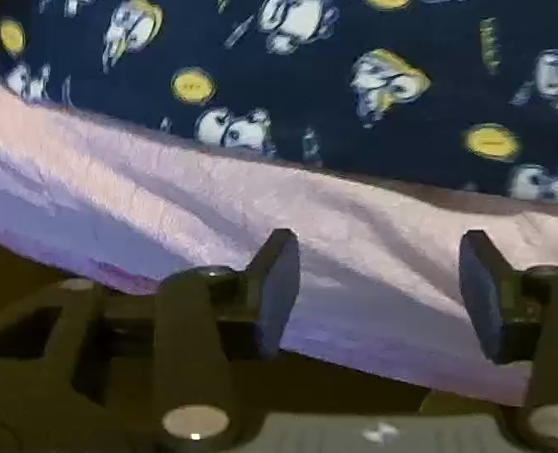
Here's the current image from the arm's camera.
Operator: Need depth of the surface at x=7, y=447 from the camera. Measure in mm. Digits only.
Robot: 63
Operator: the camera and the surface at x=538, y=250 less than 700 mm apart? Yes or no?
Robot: Yes
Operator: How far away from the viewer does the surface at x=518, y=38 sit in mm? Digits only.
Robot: 393
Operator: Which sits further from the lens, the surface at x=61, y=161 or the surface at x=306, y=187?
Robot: surface at x=61, y=161
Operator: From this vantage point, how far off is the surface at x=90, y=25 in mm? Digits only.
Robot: 470
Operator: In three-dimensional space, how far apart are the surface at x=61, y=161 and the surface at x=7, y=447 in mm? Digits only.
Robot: 438
